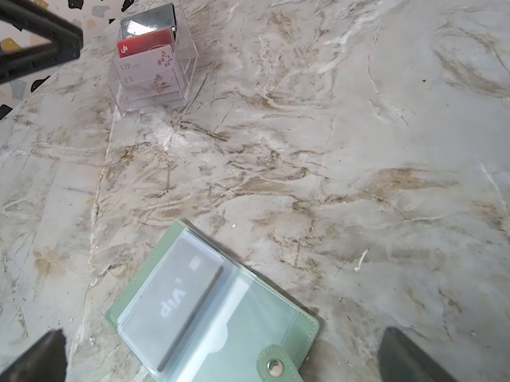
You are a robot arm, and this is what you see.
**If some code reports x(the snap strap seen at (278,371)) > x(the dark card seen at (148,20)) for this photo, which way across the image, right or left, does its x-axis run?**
right

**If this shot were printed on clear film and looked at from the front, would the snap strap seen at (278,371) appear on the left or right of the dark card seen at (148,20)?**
right

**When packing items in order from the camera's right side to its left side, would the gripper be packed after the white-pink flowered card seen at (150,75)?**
no

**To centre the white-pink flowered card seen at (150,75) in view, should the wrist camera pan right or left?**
left

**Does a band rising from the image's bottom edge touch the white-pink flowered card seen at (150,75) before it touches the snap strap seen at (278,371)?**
no

